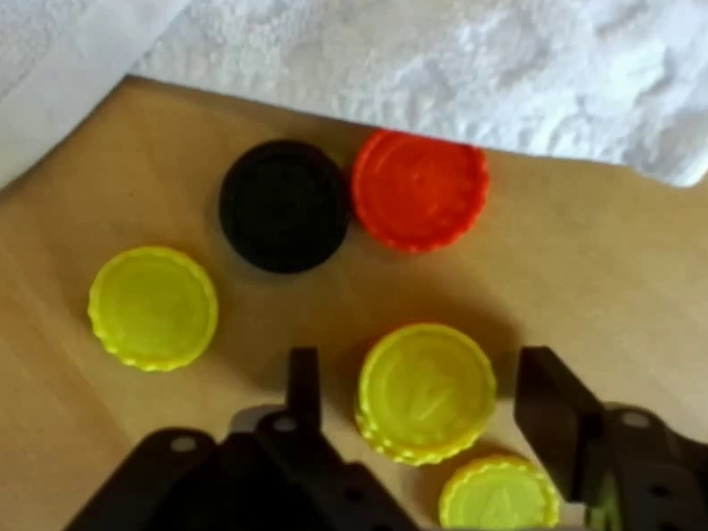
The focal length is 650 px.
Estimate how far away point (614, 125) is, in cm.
13.4
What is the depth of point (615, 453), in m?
0.108
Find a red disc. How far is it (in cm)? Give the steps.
Location: (421, 191)
Opposite edges: (350, 182), (483, 208)
Apparent span = sqrt((483 - 350)**2 + (208 - 182)**2) = 136 px
Real span ~ 3.2 cm
Distance from the camera = focal length * real span / apparent span = 650 * 3.2 / 136 = 15.3 cm
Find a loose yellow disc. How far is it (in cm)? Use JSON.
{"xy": [500, 495], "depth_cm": 17.6}
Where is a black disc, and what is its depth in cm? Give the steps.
Location: (285, 208)
Opposite edges: (273, 140), (296, 273)
Apparent span = sqrt((296 - 273)**2 + (273 - 140)**2) = 135 px
Real span ~ 3.1 cm
Distance from the camera = focal length * real span / apparent span = 650 * 3.1 / 135 = 14.9 cm
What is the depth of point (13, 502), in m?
0.184
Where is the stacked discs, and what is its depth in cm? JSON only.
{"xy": [427, 394], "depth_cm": 15.4}
